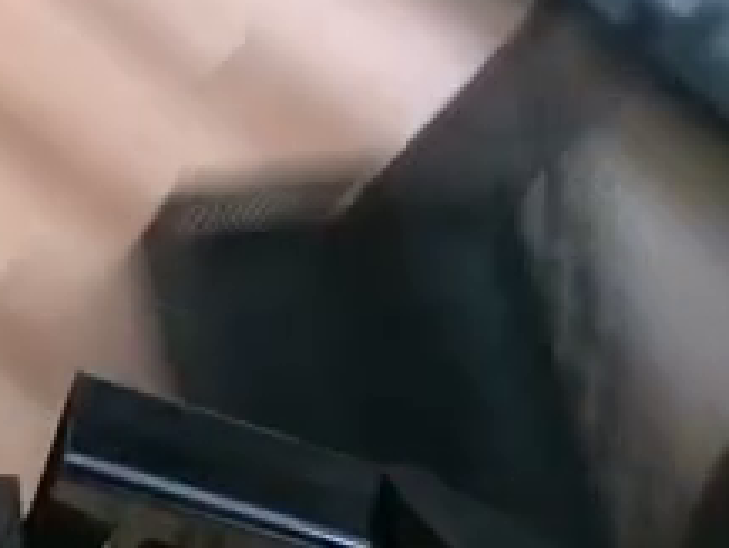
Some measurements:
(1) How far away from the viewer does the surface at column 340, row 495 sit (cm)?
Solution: roughly 10.6 cm
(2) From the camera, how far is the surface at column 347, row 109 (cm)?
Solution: roughly 29.6 cm
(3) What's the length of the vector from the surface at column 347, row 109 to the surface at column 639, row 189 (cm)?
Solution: roughly 8.5 cm
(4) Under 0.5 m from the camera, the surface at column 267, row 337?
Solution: yes
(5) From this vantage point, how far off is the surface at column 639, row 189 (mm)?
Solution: roughly 324 mm
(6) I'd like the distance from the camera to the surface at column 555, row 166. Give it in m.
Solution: roughly 0.299 m
